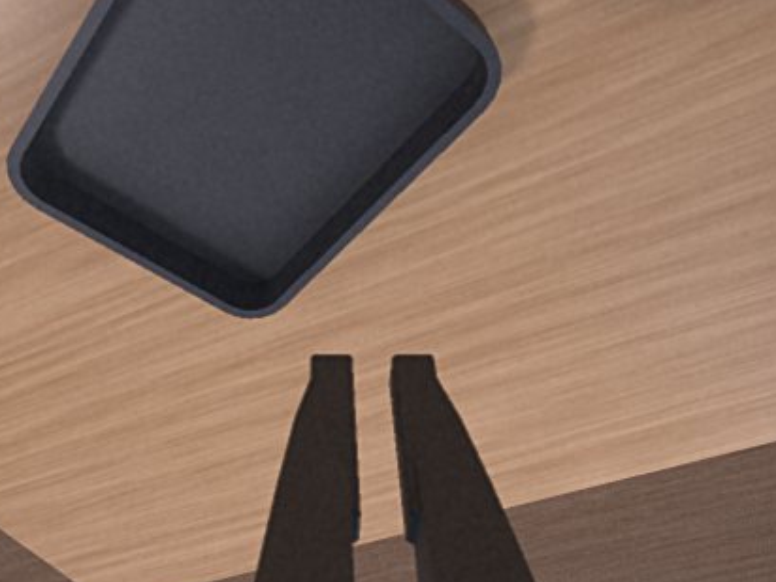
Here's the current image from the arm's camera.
point (100,174) distance from lens (mm) ... 239
point (304,270) left-right relation to gripper ... left
fingers to the tray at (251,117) forward along the tool axis (mm) ... 116
point (100,174) L/R of the fingertips ... left
the tray L/R of the fingertips ... left
